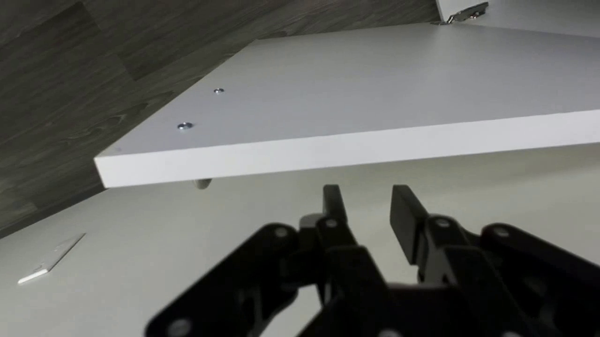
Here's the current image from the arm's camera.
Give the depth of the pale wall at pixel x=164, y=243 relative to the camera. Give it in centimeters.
56.1 centimeters

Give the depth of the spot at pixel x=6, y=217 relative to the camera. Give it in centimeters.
126.7 centimeters

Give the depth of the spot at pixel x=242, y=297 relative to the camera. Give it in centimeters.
9.2 centimeters

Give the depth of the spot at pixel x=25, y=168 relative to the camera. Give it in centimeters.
117.2 centimeters

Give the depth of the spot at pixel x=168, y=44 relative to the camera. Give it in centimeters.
100.9 centimeters

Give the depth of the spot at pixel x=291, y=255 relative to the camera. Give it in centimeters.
11.6 centimeters

